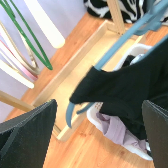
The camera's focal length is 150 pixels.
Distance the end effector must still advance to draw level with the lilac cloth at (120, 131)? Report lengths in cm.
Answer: 9 centimetres
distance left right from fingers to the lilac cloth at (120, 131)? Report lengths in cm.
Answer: Right: 6 centimetres
